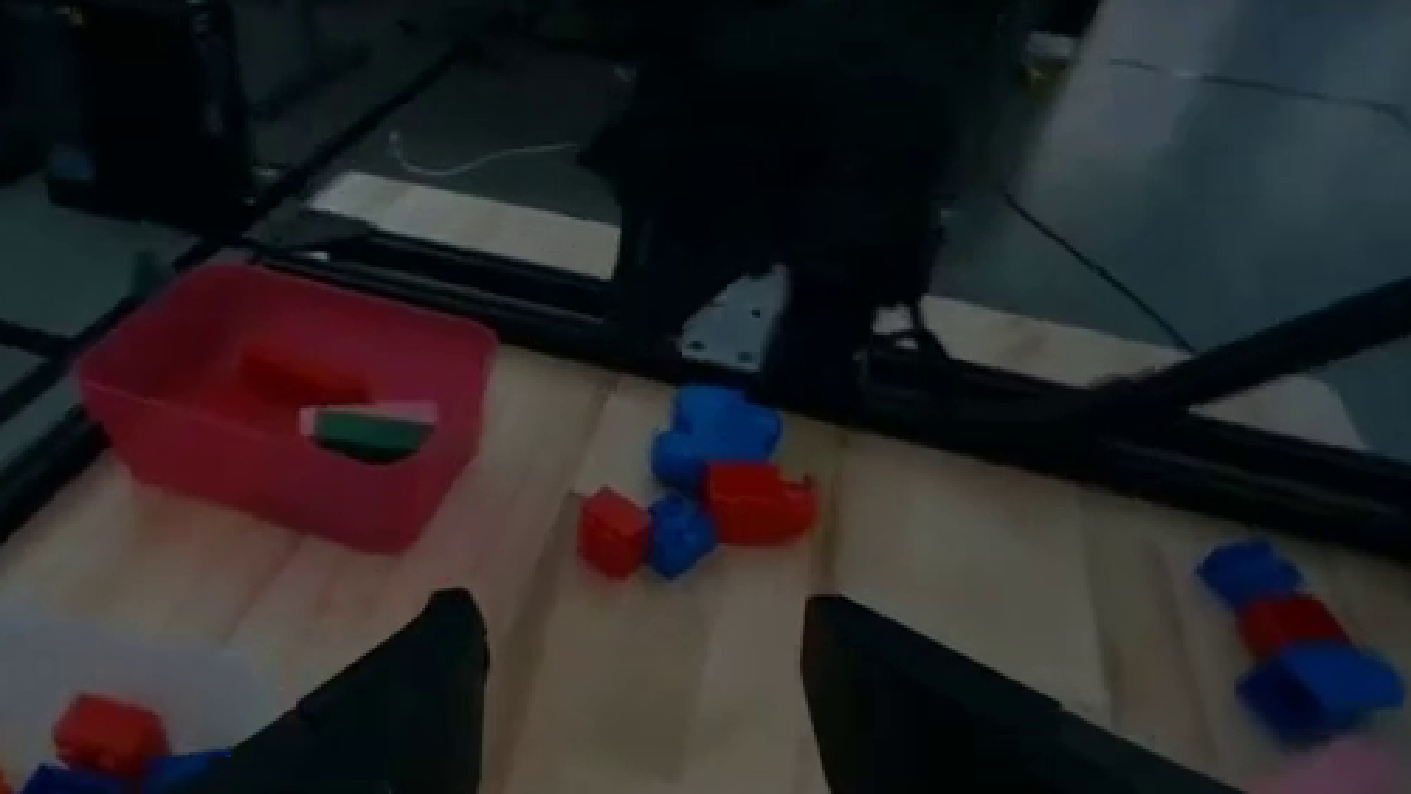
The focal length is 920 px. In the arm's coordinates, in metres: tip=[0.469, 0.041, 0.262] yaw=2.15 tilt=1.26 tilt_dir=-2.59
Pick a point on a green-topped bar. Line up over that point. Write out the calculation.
Green-topped bar: pixel (364, 420)
Going straight down, the gripper lands: below the image
Gap right in the image ≈ -0.106 m
Gap up in the image ≈ 0.327 m
Image right, in the arm's axes = (cos(yaw), sin(yaw)) = (cos(2.15), sin(2.15)) = (-0.547, 0.837)
Image up, in the arm's axes = (-sin(yaw), cos(yaw)) = (-0.837, -0.547)
Move = gap right * image right + gap up * image up = -0.106 * (-0.547, 0.837) + 0.327 * (-0.837, -0.547) = (-0.216, -0.268) m
New position = tip + move = (0.469, 0.041) + (-0.216, -0.268) = (0.253, -0.227) m
Length of the move = sqrt((-0.216)^2 + (-0.268)^2) = 0.344 m
Lined up before moving (within 0.02 m)? 0.344 >= 0.02, so no
